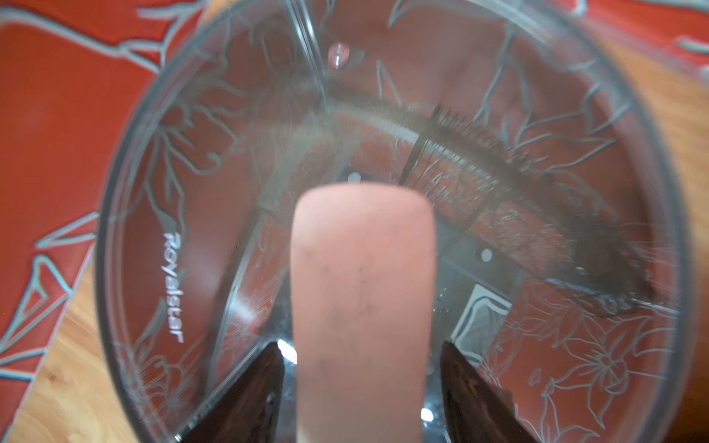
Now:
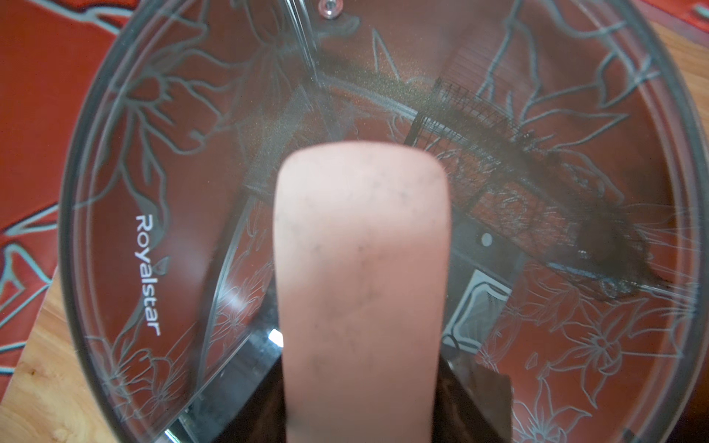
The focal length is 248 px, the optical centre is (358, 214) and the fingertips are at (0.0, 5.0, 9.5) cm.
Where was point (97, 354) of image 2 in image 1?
[121, 360]
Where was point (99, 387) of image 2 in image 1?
[122, 391]
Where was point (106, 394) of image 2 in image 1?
[128, 397]
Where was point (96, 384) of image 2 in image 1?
[120, 387]
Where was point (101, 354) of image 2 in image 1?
[124, 360]
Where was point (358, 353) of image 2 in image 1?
[358, 357]
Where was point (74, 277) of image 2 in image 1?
[106, 289]
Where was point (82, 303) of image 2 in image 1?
[111, 312]
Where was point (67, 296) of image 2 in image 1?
[99, 306]
